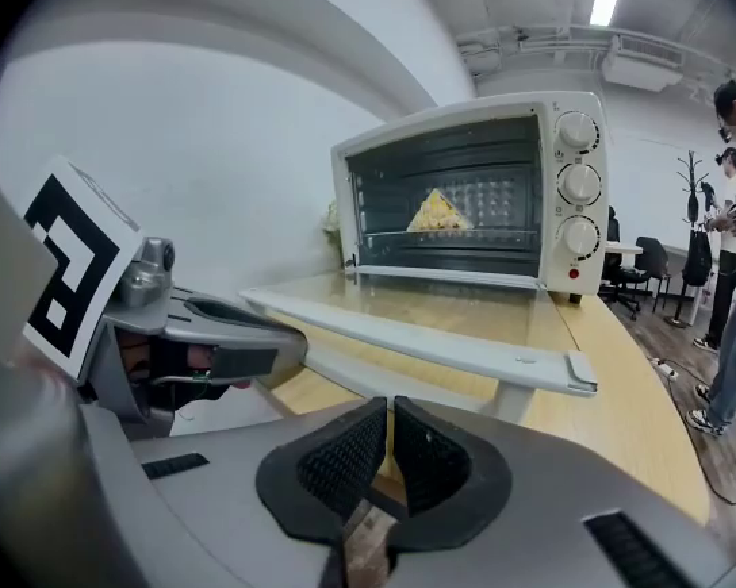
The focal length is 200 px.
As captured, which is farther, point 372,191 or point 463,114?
point 372,191

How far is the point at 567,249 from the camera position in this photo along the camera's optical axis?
0.174 meters

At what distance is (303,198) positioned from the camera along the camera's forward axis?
0.503 metres

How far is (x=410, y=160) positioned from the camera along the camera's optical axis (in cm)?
30.2

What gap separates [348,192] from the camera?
367mm

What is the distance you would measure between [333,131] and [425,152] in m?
0.428

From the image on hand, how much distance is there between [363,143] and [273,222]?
27.1cm

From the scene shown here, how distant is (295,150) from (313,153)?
0.058 meters

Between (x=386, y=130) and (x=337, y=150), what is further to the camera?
(x=337, y=150)

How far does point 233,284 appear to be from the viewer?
39.4cm

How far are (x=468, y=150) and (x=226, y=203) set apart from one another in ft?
1.474

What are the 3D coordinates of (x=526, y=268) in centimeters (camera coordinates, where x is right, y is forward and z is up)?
(21.5, 23.1, 3.7)

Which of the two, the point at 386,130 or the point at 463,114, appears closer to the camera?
the point at 463,114

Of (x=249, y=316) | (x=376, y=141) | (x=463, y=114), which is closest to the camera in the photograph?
(x=249, y=316)

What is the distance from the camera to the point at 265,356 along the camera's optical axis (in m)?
0.113

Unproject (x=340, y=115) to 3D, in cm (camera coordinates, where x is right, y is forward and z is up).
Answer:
(-10.0, 54.4, 57.7)

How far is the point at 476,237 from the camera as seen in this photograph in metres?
0.276

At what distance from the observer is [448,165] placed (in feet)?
0.882

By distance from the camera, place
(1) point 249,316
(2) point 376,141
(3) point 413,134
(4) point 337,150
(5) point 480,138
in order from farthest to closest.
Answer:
(4) point 337,150 > (2) point 376,141 > (3) point 413,134 > (5) point 480,138 > (1) point 249,316

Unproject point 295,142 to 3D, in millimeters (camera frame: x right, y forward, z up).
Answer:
(-194, 454, 392)

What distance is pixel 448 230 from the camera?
29.9 centimetres

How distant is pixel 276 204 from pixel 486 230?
0.446 metres

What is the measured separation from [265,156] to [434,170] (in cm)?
38.3
